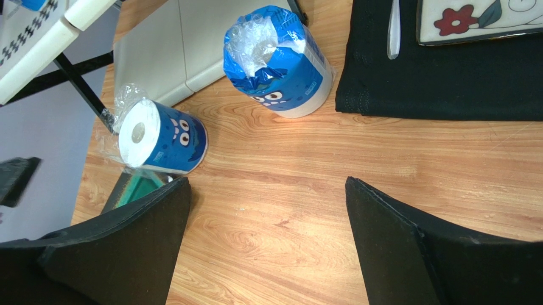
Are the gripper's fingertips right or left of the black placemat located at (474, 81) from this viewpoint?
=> left
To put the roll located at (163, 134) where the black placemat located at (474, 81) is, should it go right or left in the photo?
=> right
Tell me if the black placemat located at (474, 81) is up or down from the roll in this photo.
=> up
